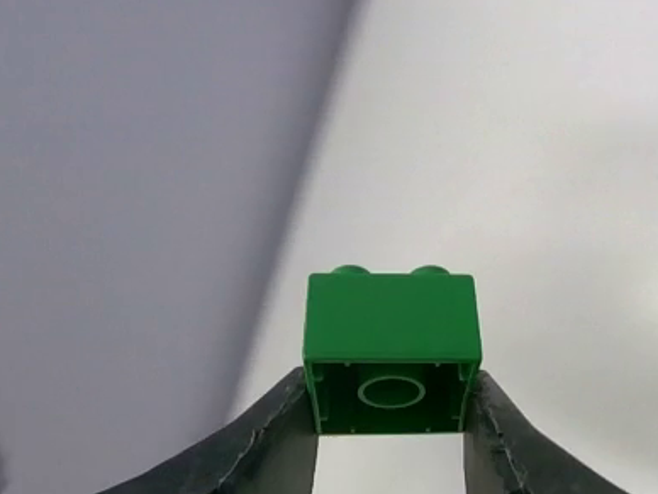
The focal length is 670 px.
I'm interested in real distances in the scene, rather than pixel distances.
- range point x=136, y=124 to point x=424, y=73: 33.4 centimeters
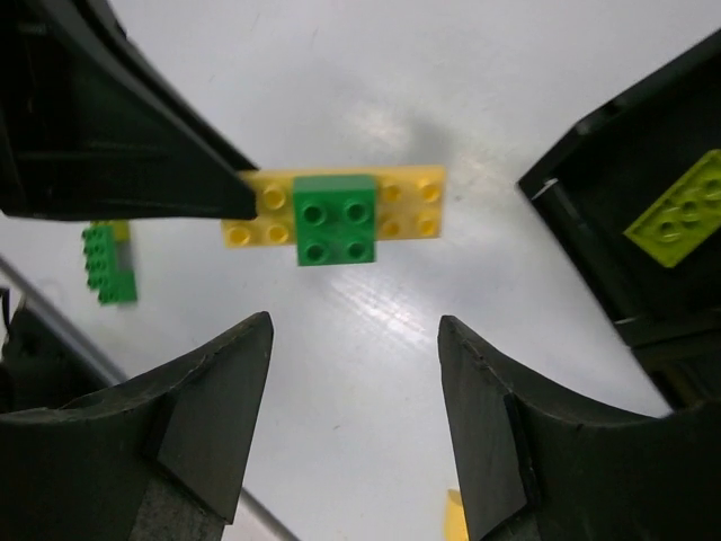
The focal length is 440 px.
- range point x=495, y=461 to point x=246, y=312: 34.5 centimeters
